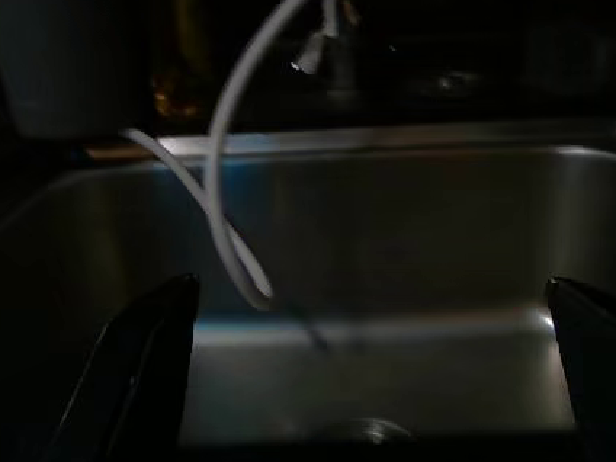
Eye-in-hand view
the depth at point (500, 358)?
(a) 43 inches
(b) 21 inches
-> b
Depth of point (433, 87) from the viewer?
(a) 53 inches
(b) 22 inches
(c) 34 inches
(d) 14 inches
-> b
How far away from the viewer does point (98, 254) sit?
(a) 5 inches
(b) 3 inches
(c) 10 inches
(d) 21 inches
-> d
